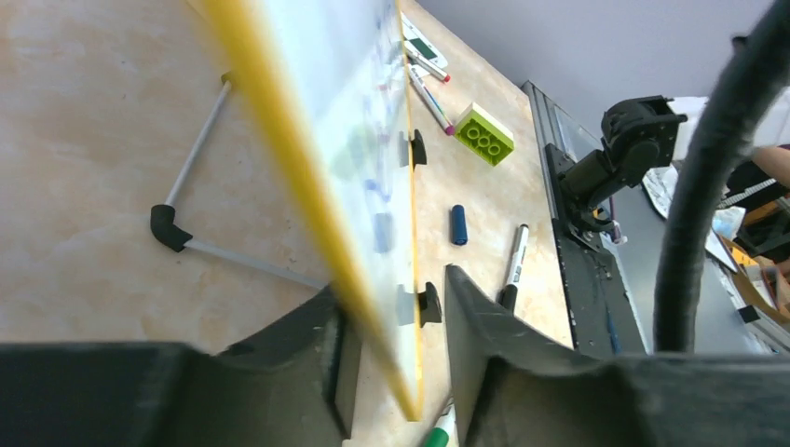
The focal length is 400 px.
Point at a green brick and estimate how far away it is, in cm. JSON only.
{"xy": [483, 135], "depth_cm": 45.5}
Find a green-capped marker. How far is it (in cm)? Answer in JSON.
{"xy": [445, 418], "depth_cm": 23.1}
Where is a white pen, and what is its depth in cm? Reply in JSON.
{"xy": [415, 55], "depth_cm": 50.1}
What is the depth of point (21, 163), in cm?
18.1
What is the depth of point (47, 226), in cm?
17.4
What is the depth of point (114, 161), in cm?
20.8
